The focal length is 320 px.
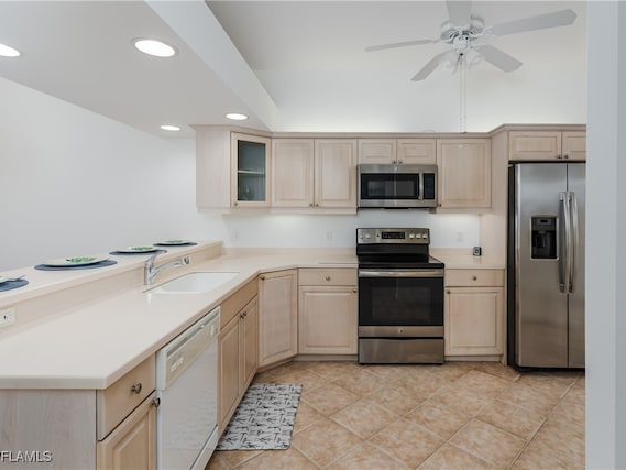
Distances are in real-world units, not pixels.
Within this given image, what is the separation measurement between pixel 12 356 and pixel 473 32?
118 inches

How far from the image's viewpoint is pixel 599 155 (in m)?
0.56

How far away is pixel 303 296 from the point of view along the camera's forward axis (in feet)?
9.61

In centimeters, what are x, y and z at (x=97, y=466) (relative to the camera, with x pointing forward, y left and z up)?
(96, 62, -66)

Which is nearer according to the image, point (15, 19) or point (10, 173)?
point (15, 19)

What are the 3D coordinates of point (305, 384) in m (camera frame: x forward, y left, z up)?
(2.59, 0.06, -1.19)

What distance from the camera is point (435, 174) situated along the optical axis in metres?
3.06

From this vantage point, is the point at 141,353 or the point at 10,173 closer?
the point at 141,353

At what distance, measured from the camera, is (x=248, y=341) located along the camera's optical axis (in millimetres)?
2384

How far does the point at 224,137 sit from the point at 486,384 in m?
3.07

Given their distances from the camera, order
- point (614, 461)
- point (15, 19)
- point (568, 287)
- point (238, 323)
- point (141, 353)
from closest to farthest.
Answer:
point (614, 461)
point (141, 353)
point (15, 19)
point (238, 323)
point (568, 287)

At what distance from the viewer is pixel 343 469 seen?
1.71m

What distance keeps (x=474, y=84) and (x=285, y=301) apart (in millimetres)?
2969

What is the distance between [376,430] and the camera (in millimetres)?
1997

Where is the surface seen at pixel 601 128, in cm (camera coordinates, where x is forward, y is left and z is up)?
(55, -51, 19)

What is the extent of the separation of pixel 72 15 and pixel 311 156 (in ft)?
6.84

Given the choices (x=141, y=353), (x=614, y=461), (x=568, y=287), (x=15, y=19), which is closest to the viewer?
(x=614, y=461)

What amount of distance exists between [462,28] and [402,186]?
1341 millimetres

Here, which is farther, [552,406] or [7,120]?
[7,120]

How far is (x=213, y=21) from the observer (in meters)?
1.84

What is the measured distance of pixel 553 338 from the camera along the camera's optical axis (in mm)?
2652

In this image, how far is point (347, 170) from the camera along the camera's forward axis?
3179 mm

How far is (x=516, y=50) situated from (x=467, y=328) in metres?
2.62
